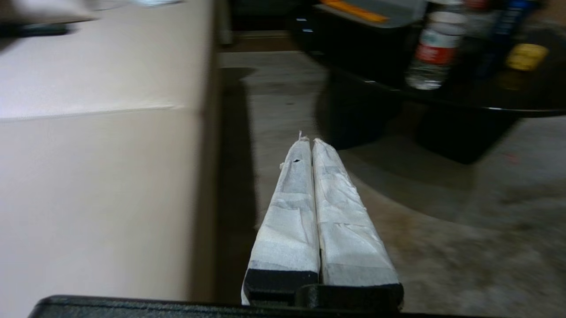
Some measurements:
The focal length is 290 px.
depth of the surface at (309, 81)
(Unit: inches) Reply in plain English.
From the lens, the surface at (309, 81) is about 57.8 inches away.

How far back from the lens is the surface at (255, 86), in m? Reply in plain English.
The surface at (255, 86) sits 1.411 meters from the camera.

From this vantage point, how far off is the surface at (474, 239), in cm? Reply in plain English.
The camera sees the surface at (474, 239) at a depth of 84.1 centimeters.

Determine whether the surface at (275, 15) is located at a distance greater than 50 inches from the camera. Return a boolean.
true

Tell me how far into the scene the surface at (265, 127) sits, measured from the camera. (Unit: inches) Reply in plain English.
The surface at (265, 127) sits 46.8 inches from the camera.

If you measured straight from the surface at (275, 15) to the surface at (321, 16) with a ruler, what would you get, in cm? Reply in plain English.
Between the surface at (275, 15) and the surface at (321, 16), the distance is 106.8 centimeters.

